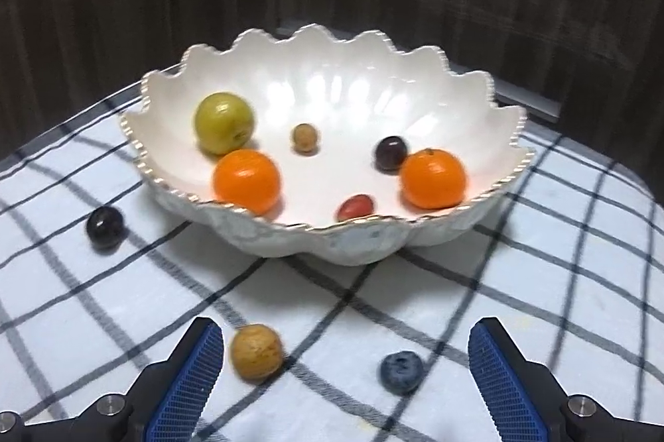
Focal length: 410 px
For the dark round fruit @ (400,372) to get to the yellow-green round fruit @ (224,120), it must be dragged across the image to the left.
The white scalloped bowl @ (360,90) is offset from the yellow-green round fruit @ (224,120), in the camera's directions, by 10.2 cm right, 5.0 cm up and 9.9 cm forward.
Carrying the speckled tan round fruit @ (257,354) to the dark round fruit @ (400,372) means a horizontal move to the right in the frame.
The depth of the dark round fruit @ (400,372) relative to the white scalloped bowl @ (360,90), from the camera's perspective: closer.
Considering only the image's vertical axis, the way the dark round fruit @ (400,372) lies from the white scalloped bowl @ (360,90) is down.
